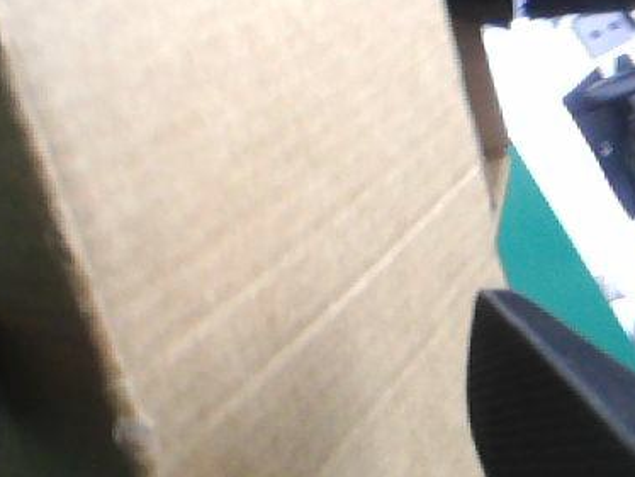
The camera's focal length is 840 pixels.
the board at (194, 116) to pixel (562, 335) straight line: 60 mm
estimated depth of the board at (194, 116): 128 mm
pixel (70, 284) range from camera: 107 mm
more remote of pixel (328, 145) and pixel (562, 335): pixel (328, 145)
pixel (447, 206) z distance from camera: 202 mm
Distance (pixel (447, 206), pixel (367, 374)): 54 mm
point-to-point distance pixel (70, 284)–pixel (328, 145): 68 mm
